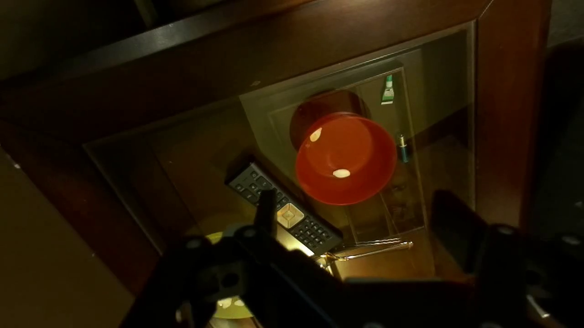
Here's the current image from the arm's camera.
[INFO] the metal utensil at <378, 251> z-depth: 641 millimetres
[INFO] the metal utensil at <378, 251> to point <105, 276> straight line: 472 millimetres
[INFO] point <83, 48> depth estimate: 420 millimetres
[INFO] more remote of point <367, 133> and point <477, 198>: Point <477, 198>
[INFO] Euclidean distance point <477, 198> to point <325, 46>: 338 millimetres
[INFO] point <325, 46> depth estimate: 363 millimetres
